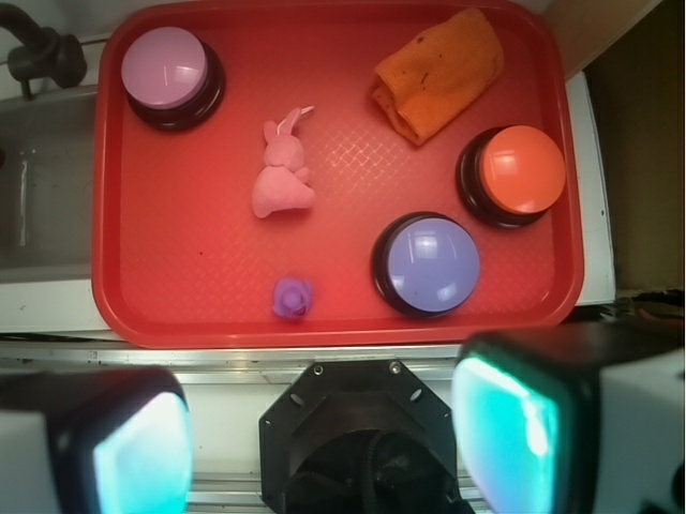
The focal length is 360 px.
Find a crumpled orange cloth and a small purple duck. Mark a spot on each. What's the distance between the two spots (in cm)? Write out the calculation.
Crumpled orange cloth: at (440, 73), depth ≈ 26.8 cm
Small purple duck: at (292, 296), depth ≈ 26.6 cm
Difference in the image plane ≈ 20.7 cm
Depth difference = 26.8 − 26.6 = 0.2 cm
Distance = √(difference in the image plane² + depth difference²) = √(20.7² + 0.2²) = 20.7 cm
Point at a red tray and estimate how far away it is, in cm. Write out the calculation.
Pixel: (215, 311)
Opposite edges: (94, 174), (575, 174)
Size in the image = 575 − 94 = 481 px
True size ≈ 39.6 cm
Distance from the camera = focal length × true size / size in the image = 360 × 39.6 / 481 = 29.6 cm
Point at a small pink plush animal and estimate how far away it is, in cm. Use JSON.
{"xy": [284, 171], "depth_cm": 26.0}
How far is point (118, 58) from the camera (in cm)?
28.5
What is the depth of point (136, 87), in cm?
26.5
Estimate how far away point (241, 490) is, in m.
0.278
